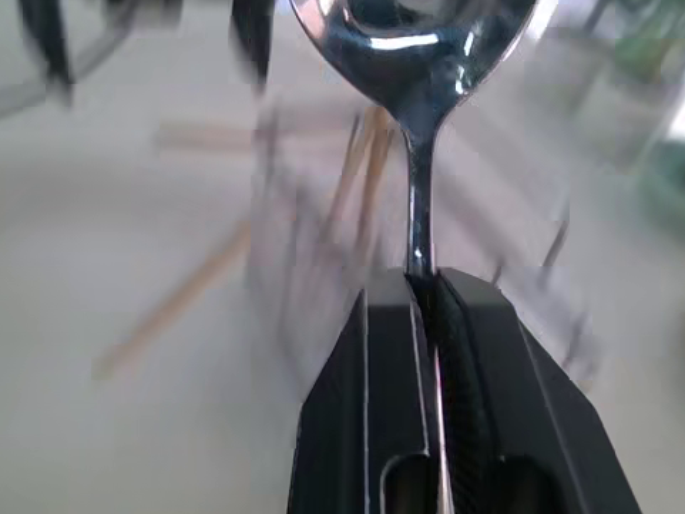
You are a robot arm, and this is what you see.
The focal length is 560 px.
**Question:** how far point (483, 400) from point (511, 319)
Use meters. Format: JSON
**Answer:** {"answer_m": 0.015}

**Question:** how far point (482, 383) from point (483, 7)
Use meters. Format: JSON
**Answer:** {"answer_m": 0.084}

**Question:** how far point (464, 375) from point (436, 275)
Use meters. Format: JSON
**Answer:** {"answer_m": 0.029}

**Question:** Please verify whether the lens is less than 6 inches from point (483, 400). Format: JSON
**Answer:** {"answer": true}

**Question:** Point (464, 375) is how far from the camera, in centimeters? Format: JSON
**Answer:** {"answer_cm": 6.8}

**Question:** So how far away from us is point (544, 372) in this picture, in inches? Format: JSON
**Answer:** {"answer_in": 2.7}

